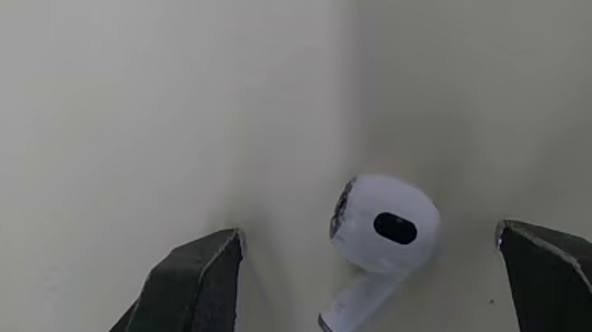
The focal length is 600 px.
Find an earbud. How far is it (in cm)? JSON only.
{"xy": [385, 228], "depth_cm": 9.7}
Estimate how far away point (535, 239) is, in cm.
8.6
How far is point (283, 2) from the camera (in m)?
0.091
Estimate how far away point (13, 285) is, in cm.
10.9
